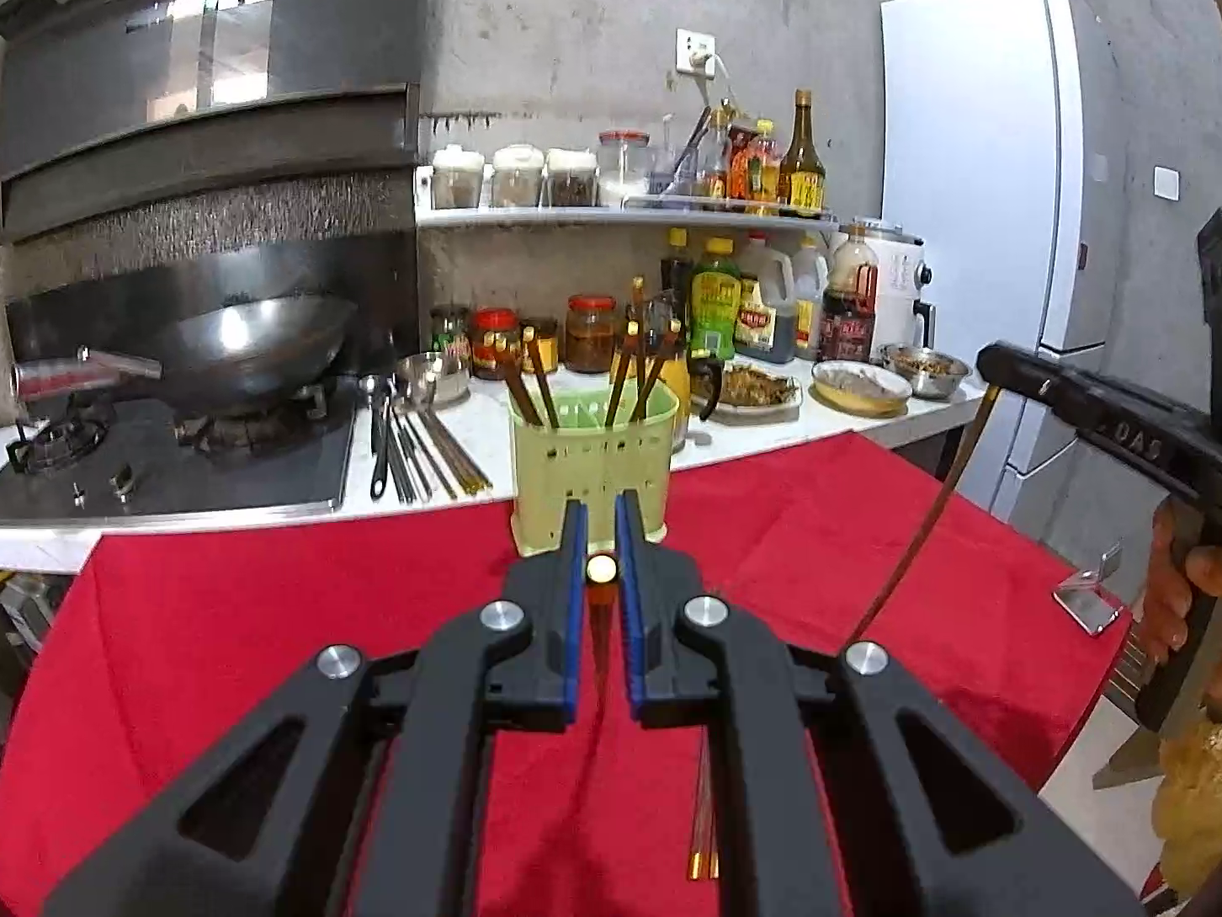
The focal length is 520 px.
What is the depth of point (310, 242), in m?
0.74
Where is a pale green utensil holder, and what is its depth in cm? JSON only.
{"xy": [588, 462], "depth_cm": 41.4}
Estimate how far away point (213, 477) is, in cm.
49.7
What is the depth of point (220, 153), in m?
0.60
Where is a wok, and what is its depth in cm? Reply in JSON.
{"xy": [294, 344], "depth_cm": 51.7}
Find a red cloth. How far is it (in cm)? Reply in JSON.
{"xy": [177, 630], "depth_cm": 28.7}
